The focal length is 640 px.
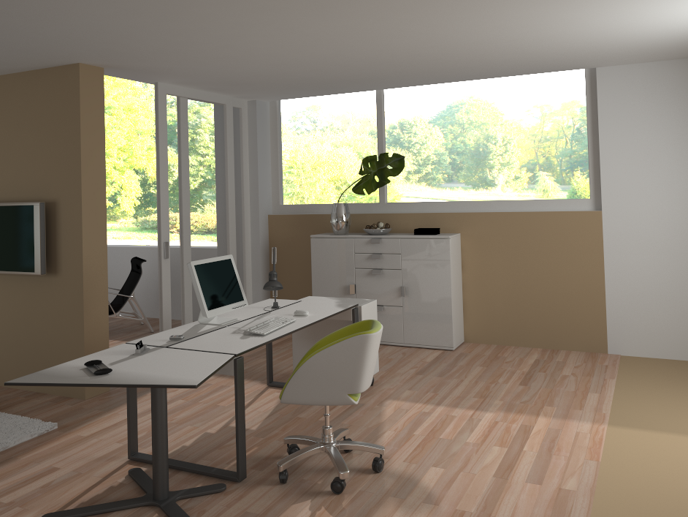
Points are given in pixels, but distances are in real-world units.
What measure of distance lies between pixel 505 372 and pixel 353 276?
1.85 m

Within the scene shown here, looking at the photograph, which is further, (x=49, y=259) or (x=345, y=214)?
(x=345, y=214)

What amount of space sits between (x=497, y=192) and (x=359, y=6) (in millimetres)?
3304

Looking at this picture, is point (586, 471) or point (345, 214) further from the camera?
point (345, 214)

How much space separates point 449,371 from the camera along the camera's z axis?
566cm

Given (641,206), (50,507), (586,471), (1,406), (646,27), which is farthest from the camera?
(641,206)

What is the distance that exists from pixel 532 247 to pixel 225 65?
3.34m

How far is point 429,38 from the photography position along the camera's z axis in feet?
14.5

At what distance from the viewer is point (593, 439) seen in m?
4.12

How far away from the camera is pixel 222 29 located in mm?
4001

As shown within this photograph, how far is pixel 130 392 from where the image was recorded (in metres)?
3.96

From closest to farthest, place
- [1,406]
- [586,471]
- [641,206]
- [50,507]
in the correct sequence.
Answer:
1. [50,507]
2. [586,471]
3. [1,406]
4. [641,206]

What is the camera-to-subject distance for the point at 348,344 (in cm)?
352

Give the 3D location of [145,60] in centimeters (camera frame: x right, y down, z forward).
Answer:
(-156, -154, 487)

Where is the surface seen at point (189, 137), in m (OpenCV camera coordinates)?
(-1.54, -1.20, 6.31)

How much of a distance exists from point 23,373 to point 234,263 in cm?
221

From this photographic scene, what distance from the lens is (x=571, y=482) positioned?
3.57m

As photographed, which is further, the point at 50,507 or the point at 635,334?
the point at 635,334

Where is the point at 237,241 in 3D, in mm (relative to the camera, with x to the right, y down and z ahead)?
(-1188, -190, 7209)

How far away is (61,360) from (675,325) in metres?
5.19

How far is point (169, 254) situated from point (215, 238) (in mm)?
734

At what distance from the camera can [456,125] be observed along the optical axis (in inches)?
257

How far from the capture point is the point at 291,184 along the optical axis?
7.45 metres
